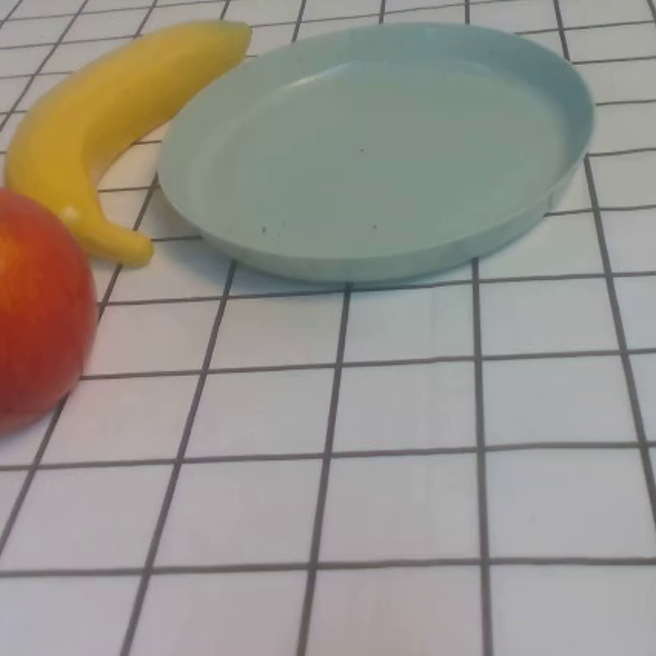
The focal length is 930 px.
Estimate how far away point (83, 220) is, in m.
0.370
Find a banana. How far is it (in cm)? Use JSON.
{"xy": [125, 93], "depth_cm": 42.9}
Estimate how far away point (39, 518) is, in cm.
28.9
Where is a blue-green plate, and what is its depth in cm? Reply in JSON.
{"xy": [379, 153], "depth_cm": 41.1}
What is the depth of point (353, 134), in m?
0.424
